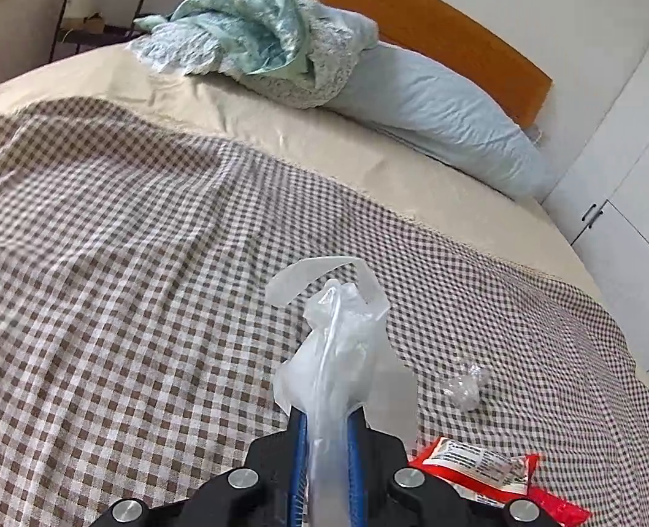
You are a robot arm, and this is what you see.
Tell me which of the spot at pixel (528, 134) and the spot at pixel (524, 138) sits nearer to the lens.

spot at pixel (524, 138)

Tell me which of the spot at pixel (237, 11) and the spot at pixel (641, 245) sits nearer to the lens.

spot at pixel (237, 11)

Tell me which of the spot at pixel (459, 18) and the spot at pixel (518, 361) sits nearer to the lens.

spot at pixel (518, 361)

